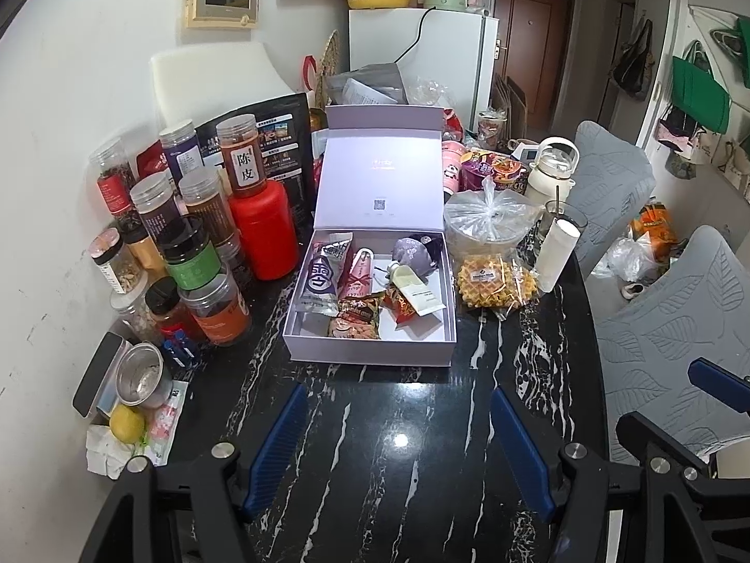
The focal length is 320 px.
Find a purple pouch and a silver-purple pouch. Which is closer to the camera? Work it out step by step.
Purple pouch: at (411, 258), depth ≈ 48.3 cm
Silver-purple pouch: at (323, 278), depth ≈ 41.5 cm
Depths: 41.5 < 48.3
Closer: silver-purple pouch
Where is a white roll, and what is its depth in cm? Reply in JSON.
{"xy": [556, 253], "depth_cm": 46.1}
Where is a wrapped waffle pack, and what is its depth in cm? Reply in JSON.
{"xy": [494, 284], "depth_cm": 46.6}
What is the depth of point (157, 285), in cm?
36.8
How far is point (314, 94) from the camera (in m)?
0.613
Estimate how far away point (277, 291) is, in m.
0.505
